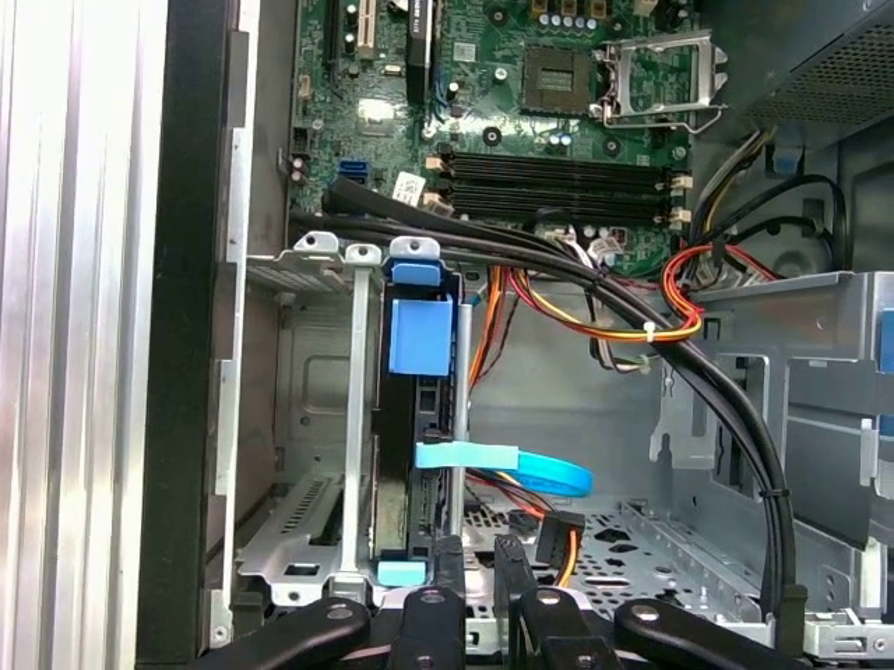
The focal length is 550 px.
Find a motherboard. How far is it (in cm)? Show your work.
Location: (461, 108)
Edge pixels: (293, 122), (689, 139)
Size in the image = sqrt((689 - 293)^2 + (139 - 122)^2) = 396 px
Actual size ≈ 24.5 cm
Depth = focal length * actual size / size in the image = 550 * 24.5 / 396 = 34.0 cm
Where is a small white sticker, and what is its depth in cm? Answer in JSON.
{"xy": [411, 184], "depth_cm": 26.4}
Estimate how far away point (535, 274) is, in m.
0.346
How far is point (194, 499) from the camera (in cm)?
17.3
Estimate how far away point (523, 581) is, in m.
0.129
